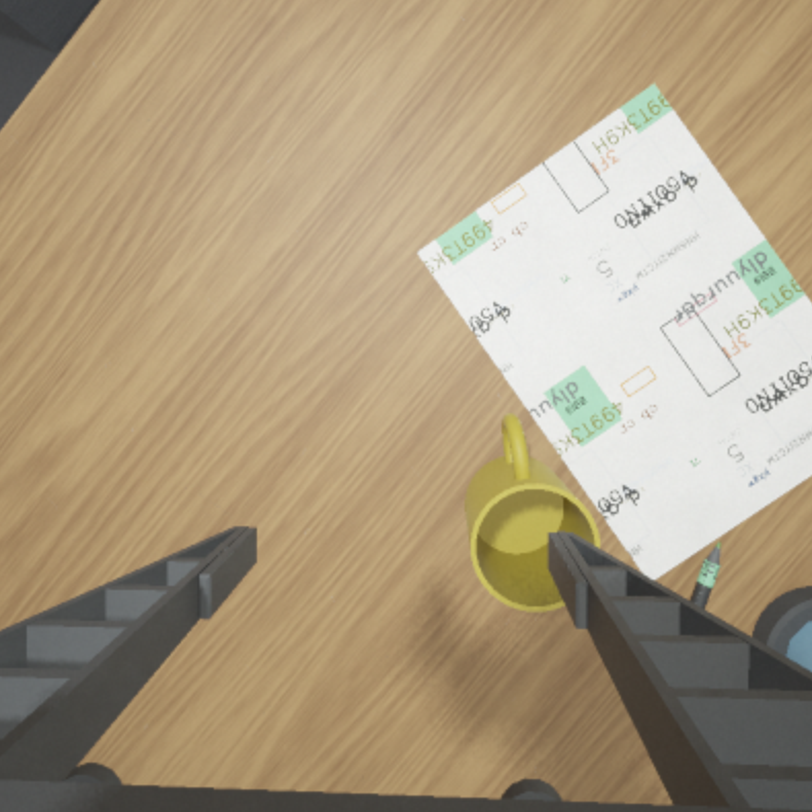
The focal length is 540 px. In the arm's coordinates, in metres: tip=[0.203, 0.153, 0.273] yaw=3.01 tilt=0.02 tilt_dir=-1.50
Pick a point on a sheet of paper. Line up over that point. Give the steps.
Sheet of paper: at (654, 334)
Where the gripper would land: (428, 417)
Offset right in the image ≈ 0.165 m
Offset up in the image ≈ 0.063 m
Image right, in the arm's axes = (cos(yaw), sin(yaw)) = (cos(3.01), sin(3.01)) = (-0.991, 0.131)
Image up, in the arm's axes = (-sin(yaw), cos(yaw)) = (-0.131, -0.991)
Move = offset right · image right + offset up · image up = 0.165 · (-0.991, 0.131) + 0.063 · (-0.131, -0.991) = (-0.172, -0.041) m
New position = tip + move = (0.203, 0.153) + (-0.172, -0.041) = (0.031, 0.112) m
Distance to move = √((-0.172)² + (-0.041)²) = 0.177 m
Lined up before moving (within 0.02 m)? 0.177 ≥ 0.02, so no
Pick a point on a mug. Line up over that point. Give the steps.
Mug: at (521, 523)
Where the gripper would land: (428, 417)
Offset right in the image ≈ 0.069 m
Offset up in the image ≈ -0.076 m
Image right, in the arm's axes = (cos(yaw), sin(yaw)) = (cos(3.01), sin(3.01)) = (-0.991, 0.131)
Image up, in the arm's axes = (-sin(yaw), cos(yaw)) = (-0.131, -0.991)
Move = offset right · image right + offset up · image up = 0.069 · (-0.991, 0.131) + (-0.076) · (-0.131, -0.991) = (-0.058, 0.084) m
New position = tip + move = (0.203, 0.153) + (-0.058, 0.084) = (0.145, 0.237) m
Distance to move = √((-0.058)² + 0.084²) = 0.102 m
Lined up before moving (within 0.02 m)? 0.102 ≥ 0.02, so no
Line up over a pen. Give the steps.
Pen: at (706, 578)
Where the gripper would land: (428, 417)
Offset right in the image ≈ 0.198 m
Offset up in the image ≈ -0.111 m
Image right, in the arm's axes = (cos(yaw), sin(yaw)) = (cos(3.01), sin(3.01)) = (-0.991, 0.131)
Image up, in the arm's axes = (-sin(yaw), cos(yaw)) = (-0.131, -0.991)
Move = offset right · image right + offset up · image up = 0.198 · (-0.991, 0.131) + (-0.111) · (-0.131, -0.991) = (-0.182, 0.136) m
New position = tip + move = (0.203, 0.153) + (-0.182, 0.136) = (0.021, 0.289) m
Distance to move = √((-0.182)² + 0.136²) = 0.227 m
Lined up before moving (within 0.02 m)? 0.227 ≥ 0.02, so no
